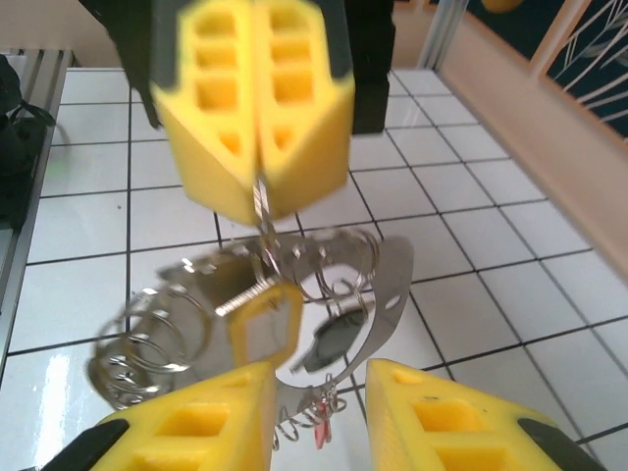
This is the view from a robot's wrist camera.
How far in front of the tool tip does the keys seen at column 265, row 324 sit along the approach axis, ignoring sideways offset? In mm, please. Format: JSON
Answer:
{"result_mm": 16}
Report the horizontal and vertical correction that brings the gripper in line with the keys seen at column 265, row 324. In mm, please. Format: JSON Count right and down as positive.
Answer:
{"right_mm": -15, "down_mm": -4}
